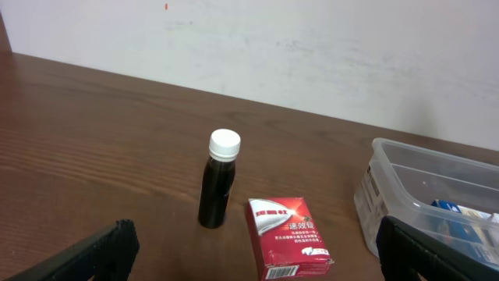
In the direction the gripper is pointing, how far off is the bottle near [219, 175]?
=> about 0.139 m
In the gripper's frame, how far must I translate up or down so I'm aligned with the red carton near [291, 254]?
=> down 0.133 m
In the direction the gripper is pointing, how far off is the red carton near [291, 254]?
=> about 0.100 m
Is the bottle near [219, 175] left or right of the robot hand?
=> left
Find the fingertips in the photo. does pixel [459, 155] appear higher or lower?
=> higher
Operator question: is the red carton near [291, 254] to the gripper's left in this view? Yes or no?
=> no
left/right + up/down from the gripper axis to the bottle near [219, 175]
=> left 0.031 m, down 0.068 m
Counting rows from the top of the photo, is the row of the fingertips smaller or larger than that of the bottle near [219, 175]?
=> larger
